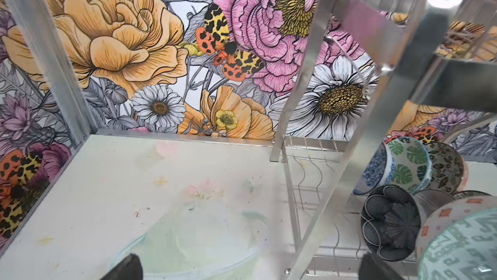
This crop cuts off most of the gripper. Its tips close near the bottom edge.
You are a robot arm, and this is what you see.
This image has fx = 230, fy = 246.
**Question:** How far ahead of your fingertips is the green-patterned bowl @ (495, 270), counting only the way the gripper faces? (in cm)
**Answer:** 7.7 centimeters

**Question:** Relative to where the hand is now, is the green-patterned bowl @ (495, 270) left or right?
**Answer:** right

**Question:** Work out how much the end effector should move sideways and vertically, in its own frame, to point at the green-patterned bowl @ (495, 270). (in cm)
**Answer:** 23.6 centimeters right and 11.4 centimeters down

